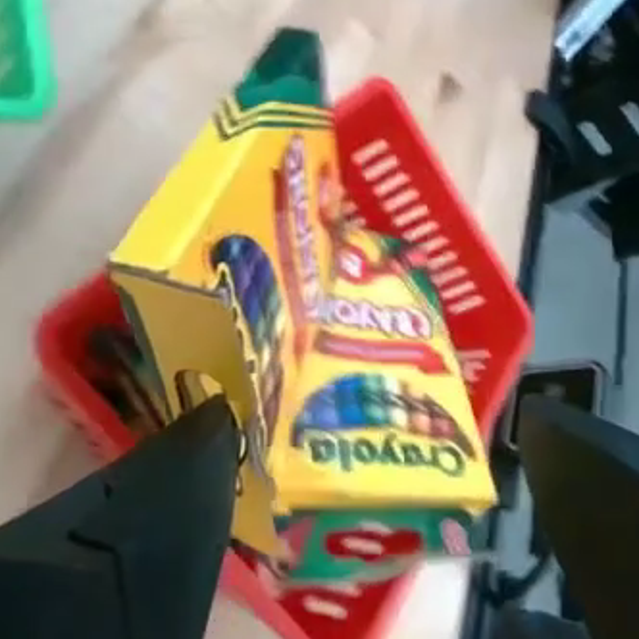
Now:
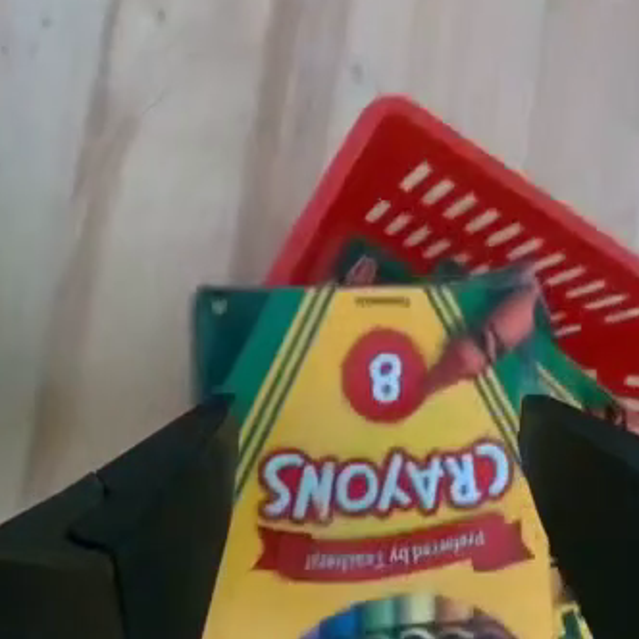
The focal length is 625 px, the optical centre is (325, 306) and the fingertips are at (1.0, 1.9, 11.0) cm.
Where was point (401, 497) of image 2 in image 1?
[371, 323]
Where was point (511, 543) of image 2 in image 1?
[437, 363]
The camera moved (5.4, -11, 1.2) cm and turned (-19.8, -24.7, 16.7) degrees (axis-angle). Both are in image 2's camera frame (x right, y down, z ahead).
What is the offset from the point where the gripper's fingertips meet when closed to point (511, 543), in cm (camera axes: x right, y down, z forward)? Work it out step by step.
Same point in image 1: (437, 363)
Lens distortion: small
Corrected for the turn = (437, 363) rotated by (19.8, 24.7, -16.7) degrees = (751, 40)
Parallax in y = 40 - 543 = -503 px
Pixels from centre = 40 - 306 = -266 px
Depth = (focal length × move down - pixels from centre × move ahead) / parallax = (625 × (-11) - (-266) × 1.2) / (-503) = (-6875 - (-319.2)) / (-503) = -6555.8 / (-503) = 13.0 cm
Right of the camera = (x - centre x) × depth / focal length = (511 - 325) × 13.0 / 625 = 3.9 cm
Down from the camera = (y - centre y) × depth / focal length = (543 - 306) × 13.0 / 625 = 4.9 cm
Offset = (right, down, depth) - fingertips = (3.9, 4.9, 13.0) - (1.0, 1.9, 11.0) = (2.9, 3.0, 2.0) cm
Would closing now pinch that exact spot? no
